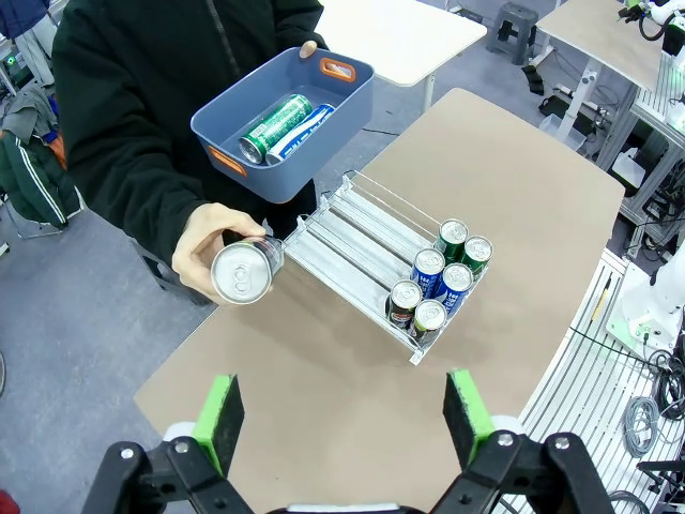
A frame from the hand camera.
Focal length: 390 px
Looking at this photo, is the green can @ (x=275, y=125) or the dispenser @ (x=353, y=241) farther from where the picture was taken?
The dispenser
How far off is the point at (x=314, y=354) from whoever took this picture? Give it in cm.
70.7 centimetres
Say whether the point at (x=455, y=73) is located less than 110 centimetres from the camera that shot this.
No
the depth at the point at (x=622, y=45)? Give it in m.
1.274 metres
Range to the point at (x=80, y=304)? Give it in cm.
172.8 centimetres
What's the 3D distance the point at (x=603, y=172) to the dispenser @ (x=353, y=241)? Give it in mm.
744 millimetres
